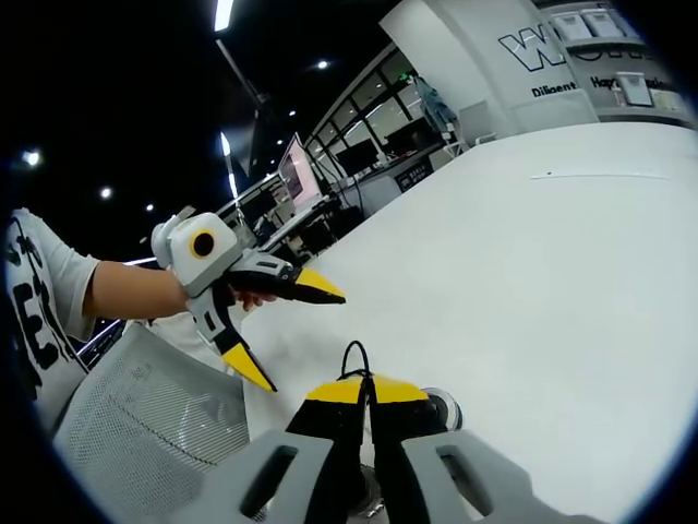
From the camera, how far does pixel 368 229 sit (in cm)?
59.1

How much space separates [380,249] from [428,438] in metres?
0.384

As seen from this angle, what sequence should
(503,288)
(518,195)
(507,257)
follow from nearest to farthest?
(503,288)
(507,257)
(518,195)

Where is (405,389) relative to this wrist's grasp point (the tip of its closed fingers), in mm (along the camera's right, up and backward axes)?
(16, 9, 35)

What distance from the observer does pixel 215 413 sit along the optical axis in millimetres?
200

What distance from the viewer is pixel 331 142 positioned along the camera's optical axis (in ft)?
14.471

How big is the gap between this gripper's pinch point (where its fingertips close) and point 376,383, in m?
0.029

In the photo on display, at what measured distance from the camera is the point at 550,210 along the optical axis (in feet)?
0.722

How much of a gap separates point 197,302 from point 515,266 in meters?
0.318

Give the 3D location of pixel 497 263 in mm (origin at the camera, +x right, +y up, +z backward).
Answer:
(147, 6, -212)

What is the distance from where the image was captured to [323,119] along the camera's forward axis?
12.926 ft

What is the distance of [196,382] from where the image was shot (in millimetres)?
227

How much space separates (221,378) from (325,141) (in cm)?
517.0

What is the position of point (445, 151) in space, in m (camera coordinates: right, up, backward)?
(0.868, 1.171, -1.980)

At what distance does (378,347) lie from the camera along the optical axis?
0.701 ft

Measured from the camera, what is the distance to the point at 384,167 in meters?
2.106

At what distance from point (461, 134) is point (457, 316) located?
240.1 centimetres

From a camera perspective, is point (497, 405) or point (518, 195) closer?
point (497, 405)

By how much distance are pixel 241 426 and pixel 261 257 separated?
0.680 feet

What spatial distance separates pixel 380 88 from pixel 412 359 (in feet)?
13.213

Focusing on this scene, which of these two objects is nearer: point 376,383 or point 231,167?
point 376,383

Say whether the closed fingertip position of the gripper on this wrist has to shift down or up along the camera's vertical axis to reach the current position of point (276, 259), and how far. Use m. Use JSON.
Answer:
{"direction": "up", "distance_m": 0.072}

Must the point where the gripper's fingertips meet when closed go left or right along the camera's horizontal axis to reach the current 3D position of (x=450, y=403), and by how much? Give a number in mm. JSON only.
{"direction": "right", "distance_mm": 50}

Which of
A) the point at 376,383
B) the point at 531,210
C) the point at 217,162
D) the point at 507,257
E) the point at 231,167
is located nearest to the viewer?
the point at 376,383

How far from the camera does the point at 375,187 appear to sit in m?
2.102

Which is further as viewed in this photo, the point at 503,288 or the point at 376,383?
the point at 503,288

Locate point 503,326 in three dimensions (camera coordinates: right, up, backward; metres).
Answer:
(0.112, -0.045, -0.151)
